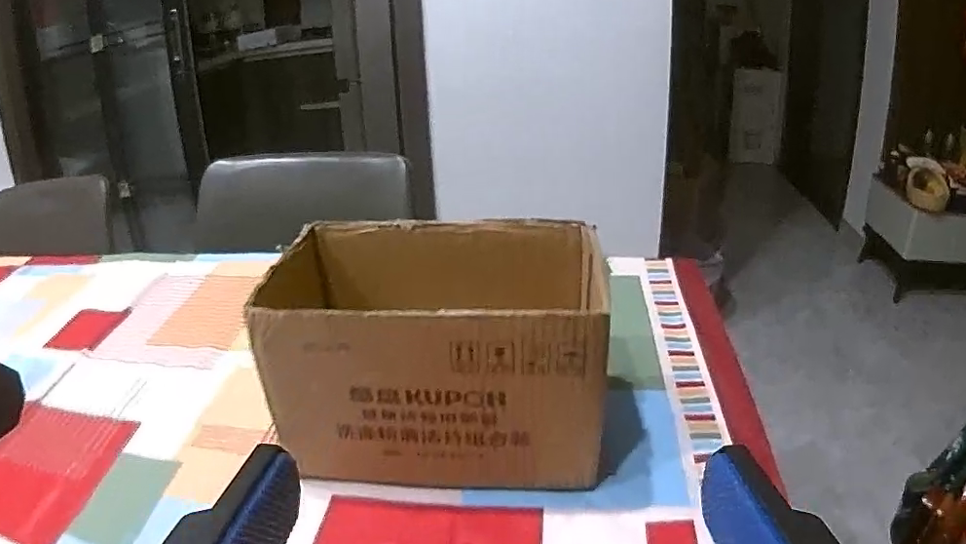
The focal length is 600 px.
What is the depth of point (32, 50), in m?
1.518
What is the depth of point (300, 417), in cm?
40.0
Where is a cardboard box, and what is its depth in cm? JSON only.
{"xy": [413, 351], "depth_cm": 36.5}
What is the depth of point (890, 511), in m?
1.164
